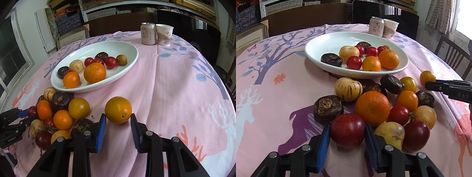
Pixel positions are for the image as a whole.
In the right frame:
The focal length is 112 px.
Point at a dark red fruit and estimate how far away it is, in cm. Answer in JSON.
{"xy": [348, 129], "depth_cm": 10.4}
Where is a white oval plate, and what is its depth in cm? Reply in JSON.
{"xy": [319, 50], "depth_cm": 26.4}
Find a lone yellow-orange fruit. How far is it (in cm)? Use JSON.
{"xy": [427, 77], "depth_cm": 18.4}
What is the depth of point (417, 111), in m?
0.142
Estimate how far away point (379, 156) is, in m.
0.068
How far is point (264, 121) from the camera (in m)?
0.138
